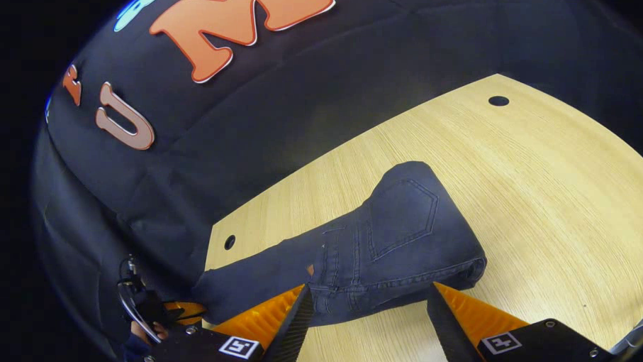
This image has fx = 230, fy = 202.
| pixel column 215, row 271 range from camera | 55.2 cm |
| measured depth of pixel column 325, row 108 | 52.5 cm |
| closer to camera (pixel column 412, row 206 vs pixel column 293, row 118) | pixel column 412, row 206 |
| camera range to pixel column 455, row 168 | 35.1 cm |
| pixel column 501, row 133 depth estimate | 33.2 cm |
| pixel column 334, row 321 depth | 28.2 cm |
